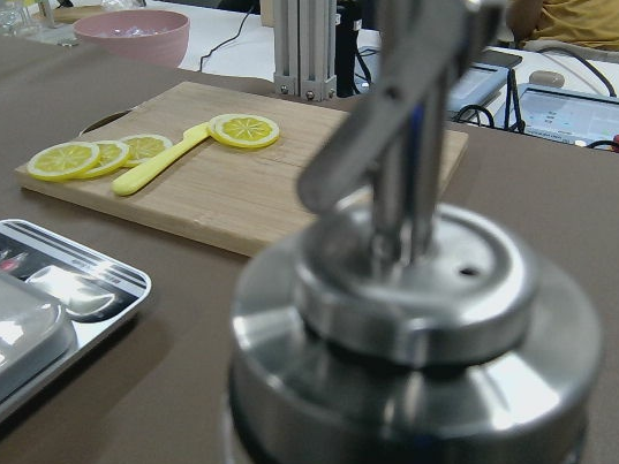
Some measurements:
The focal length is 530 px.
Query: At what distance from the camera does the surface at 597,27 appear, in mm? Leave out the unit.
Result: 1539
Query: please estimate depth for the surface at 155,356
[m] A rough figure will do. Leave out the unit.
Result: 0.30
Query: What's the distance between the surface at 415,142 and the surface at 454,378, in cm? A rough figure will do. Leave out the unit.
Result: 6
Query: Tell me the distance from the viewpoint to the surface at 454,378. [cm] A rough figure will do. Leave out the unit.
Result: 14
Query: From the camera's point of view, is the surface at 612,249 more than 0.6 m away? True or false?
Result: false
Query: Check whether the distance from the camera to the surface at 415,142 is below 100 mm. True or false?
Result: false
